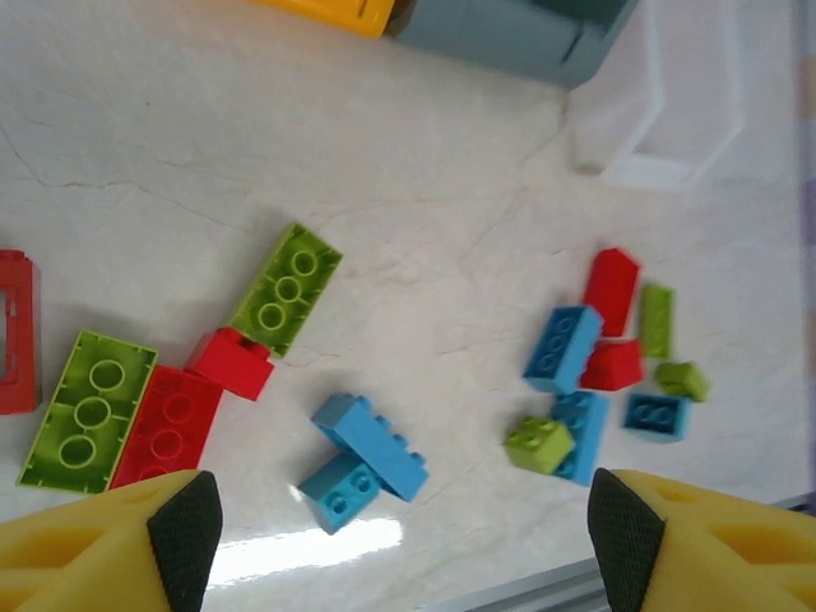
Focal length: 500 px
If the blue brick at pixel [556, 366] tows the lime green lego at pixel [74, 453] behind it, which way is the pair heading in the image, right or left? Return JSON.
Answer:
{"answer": "right"}
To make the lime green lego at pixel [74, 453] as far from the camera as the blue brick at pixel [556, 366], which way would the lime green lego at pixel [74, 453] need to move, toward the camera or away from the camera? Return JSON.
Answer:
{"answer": "away from the camera"}
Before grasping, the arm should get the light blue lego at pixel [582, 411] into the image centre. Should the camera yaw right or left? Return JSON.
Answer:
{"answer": "right"}
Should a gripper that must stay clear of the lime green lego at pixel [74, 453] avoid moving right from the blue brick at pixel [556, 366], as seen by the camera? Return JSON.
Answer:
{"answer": "no"}
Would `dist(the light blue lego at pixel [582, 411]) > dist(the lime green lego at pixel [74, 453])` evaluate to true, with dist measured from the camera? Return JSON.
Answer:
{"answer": "yes"}
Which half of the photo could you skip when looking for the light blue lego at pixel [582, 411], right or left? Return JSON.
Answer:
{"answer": "left"}
